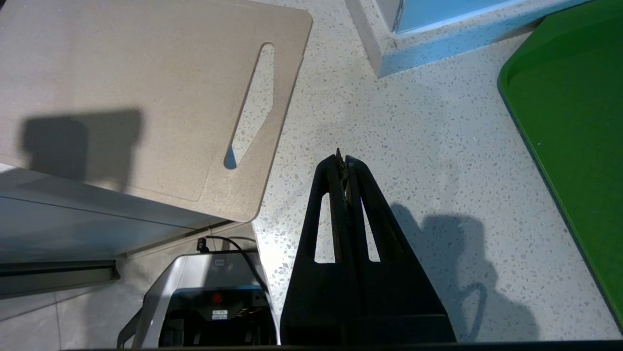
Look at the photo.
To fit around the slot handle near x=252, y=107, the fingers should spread 3.0 cm.
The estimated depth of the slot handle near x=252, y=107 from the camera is 31.7 cm.
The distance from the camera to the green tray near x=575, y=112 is 29.5 cm.
